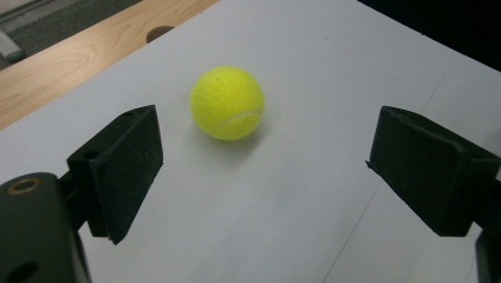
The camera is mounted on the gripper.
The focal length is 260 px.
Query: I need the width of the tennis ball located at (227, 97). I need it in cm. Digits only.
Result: 6.2
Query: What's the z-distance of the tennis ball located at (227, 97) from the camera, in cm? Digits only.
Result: 20.4
